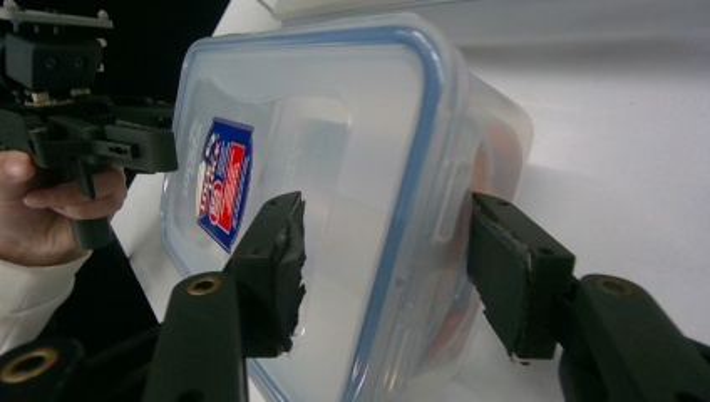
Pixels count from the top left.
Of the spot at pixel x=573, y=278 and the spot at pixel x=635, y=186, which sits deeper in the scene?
The spot at pixel x=635, y=186 is the farther one.
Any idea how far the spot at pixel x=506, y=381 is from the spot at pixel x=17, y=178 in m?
About 0.283 m apart.
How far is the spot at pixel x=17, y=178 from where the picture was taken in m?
Roughly 0.216 m.
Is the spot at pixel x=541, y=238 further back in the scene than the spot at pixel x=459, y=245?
no
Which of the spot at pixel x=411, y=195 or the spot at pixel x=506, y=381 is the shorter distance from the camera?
The spot at pixel x=411, y=195 is nearer the lens.
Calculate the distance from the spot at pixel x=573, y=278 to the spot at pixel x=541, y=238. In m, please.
It comes to 0.009 m.
